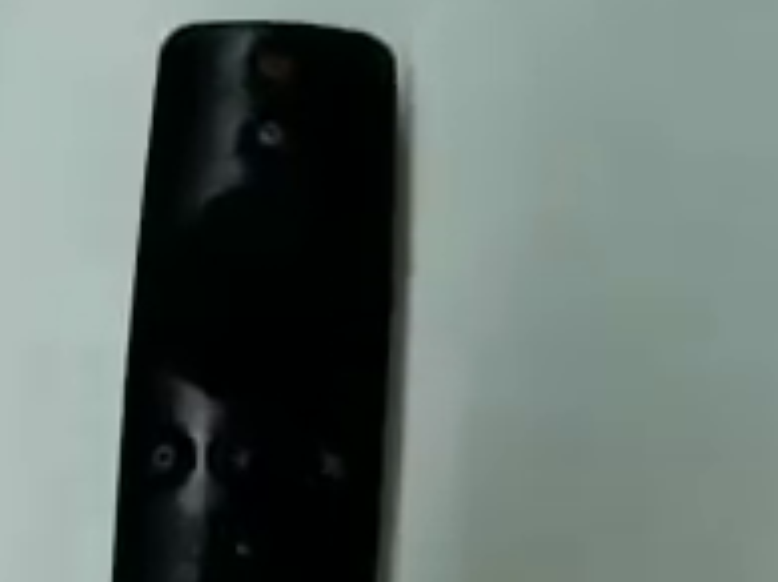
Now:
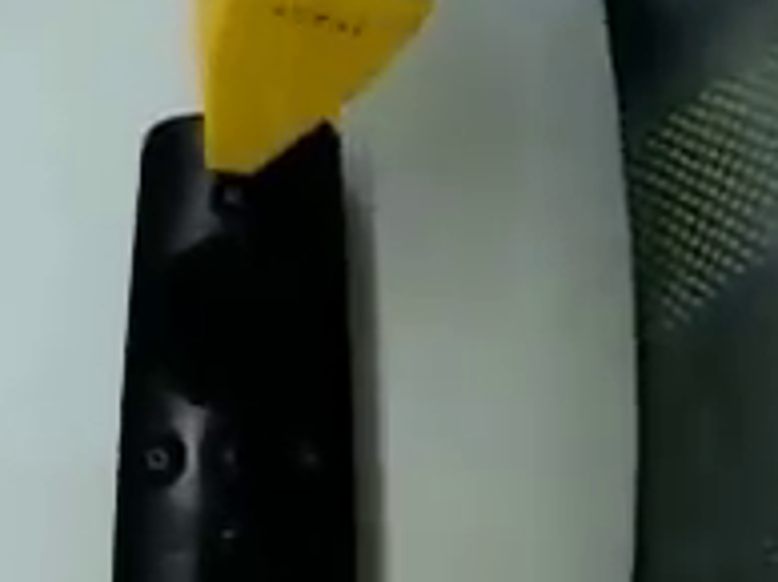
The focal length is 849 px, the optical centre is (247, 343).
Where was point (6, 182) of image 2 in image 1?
out of view
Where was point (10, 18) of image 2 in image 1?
out of view
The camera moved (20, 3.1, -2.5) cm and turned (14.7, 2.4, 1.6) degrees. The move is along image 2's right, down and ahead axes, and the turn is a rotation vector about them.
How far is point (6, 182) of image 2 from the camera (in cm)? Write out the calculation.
Same point in image 1: out of view, so can't triangulate
Depth ≈ 16.8 cm
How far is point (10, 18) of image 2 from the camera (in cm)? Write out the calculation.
Same point in image 1: out of view, so can't triangulate
Depth ≈ 18.6 cm
